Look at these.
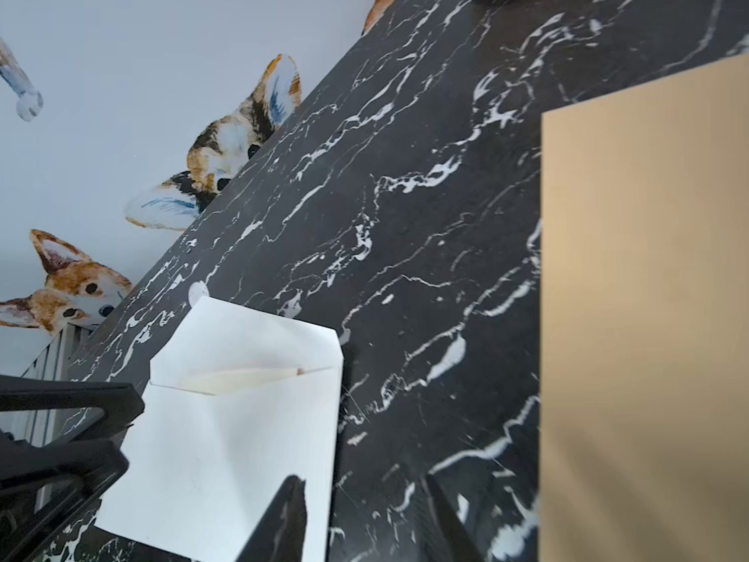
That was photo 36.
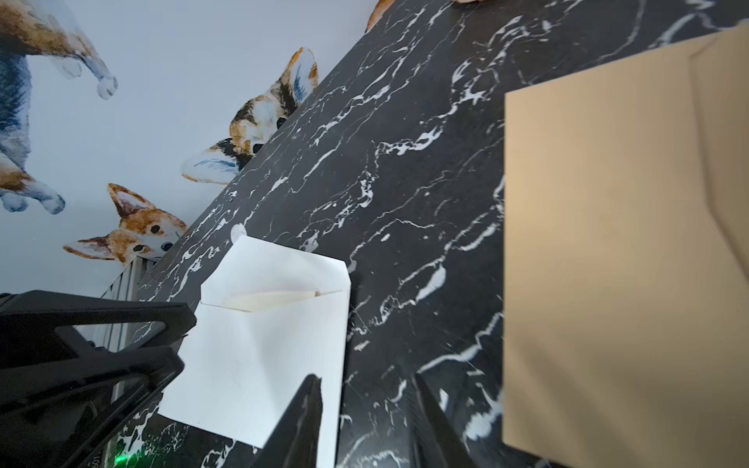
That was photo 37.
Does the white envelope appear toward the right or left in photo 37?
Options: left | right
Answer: left
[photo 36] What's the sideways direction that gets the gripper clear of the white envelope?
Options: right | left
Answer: right
